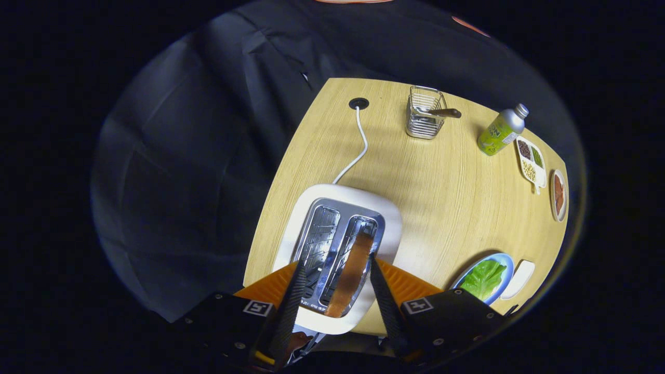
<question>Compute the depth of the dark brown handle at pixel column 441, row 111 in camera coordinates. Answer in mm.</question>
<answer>around 210 mm</answer>
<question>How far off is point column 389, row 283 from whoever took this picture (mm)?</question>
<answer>around 100 mm</answer>
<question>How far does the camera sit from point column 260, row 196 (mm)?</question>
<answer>around 755 mm</answer>
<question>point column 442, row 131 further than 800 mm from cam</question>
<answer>no</answer>
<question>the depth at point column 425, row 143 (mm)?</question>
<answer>around 346 mm</answer>
